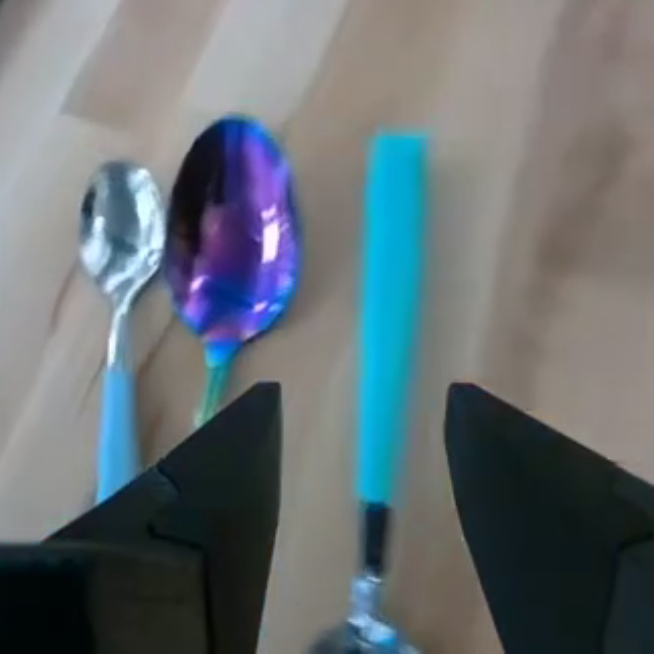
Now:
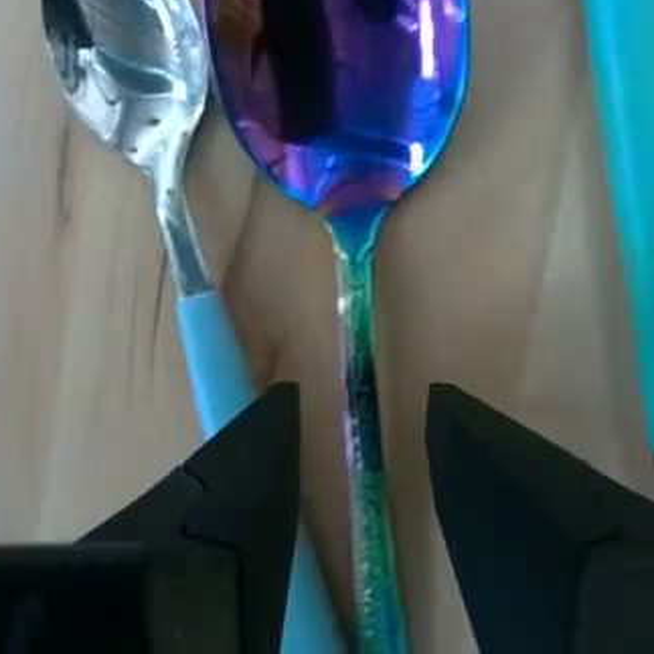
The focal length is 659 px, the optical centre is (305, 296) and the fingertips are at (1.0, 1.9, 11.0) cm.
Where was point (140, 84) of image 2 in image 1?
[121, 248]
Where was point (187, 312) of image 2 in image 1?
[110, 385]
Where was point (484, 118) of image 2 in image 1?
[305, 307]
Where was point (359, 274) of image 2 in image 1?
[215, 379]
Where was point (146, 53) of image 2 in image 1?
[129, 233]
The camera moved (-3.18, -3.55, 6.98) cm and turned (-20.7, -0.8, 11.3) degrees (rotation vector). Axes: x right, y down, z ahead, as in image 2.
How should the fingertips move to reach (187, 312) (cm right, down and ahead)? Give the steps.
Same point in image 1: (110, 385)
Lens distortion: small
Corrected for the turn = (110, 385) rotated by (20.7, 0.8, -11.3) degrees = (116, 182)
Disparity in y = 182 − 312 = -130 px
Pixels from centre = 182 − 296 = -114 px
Depth = (focal length × move down − pixels from centre × move ahead) / disparity = (659 × (-3.55) − (-114) × 6.98) / (-130) = (-2339.45 − (-795.72)) / (-130) = -1543.73 / (-130) = 11.9 cm
Right of the camera = (x − centre x) × depth / focal length = (187 − 305) × 11.9 / 659 = -2.1 cm
Down from the camera = (y − centre y) × depth / focal length = (312 − 296) × 11.9 / 659 = 0.3 cm
Offset = (right, down, depth) − fingertips = (-2.1, 0.3, 11.9) − (1.0, 1.9, 11.0) = (-3.1, -1.6, 0.9) cm
Would the fingertips close on that exact spot? maybe
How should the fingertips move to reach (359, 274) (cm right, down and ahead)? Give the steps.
Same point in image 1: (215, 379)
Lens distortion: small
Corrected for the turn = (215, 379) rotated by (20.7, 0.8, -11.3) degrees = (217, 155)
Disparity in x = 217 − 359 = -142 px
Pixels from centre = 217 − 305 = -88 px
Depth = (focal length × move right − pixels from centre × move ahead) / disparity = (659 × (-3.18) − (-88) × 6.98) / (-142) = (-2095.62 − (-614.24)) / (-142) = -1481.38 / (-142) = 10.4 cm
Right of the camera = (x − centre x) × depth / focal length = (359 − 305) × 10.4 / 659 = 0.9 cm
Down from the camera = (y − centre y) × depth / focal length = (274 − 296) × 10.4 / 659 = -0.3 cm
Offset = (right, down, depth) − fingertips = (0.9, -0.3, 10.4) − (1.0, 1.9, 11.0) = (-0.1, -2.2, -0.6) cm
Would the fingertips close on that exact spot? no
